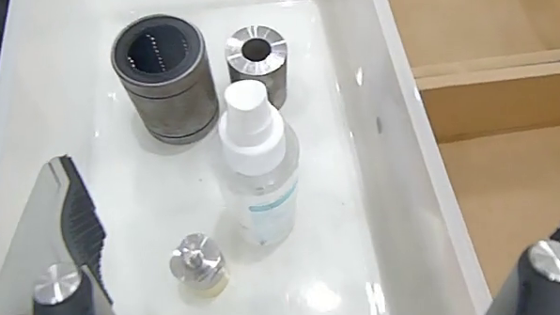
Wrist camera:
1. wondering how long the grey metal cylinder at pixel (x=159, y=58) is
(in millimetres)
The length of the grey metal cylinder at pixel (x=159, y=58) is about 80 millimetres.
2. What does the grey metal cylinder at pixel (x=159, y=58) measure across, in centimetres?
In reality, the grey metal cylinder at pixel (x=159, y=58) is 4.6 centimetres wide.
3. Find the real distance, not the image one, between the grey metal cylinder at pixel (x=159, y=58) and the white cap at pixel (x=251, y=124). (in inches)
Between the grey metal cylinder at pixel (x=159, y=58) and the white cap at pixel (x=251, y=124), the distance is 5.7 inches.
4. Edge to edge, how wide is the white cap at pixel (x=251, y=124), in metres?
To grasp the white cap at pixel (x=251, y=124), the gripper must open about 0.026 metres.
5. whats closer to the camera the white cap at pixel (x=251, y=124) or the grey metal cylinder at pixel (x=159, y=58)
In this photo, of the white cap at pixel (x=251, y=124) and the grey metal cylinder at pixel (x=159, y=58), the one closer to the camera is the white cap.
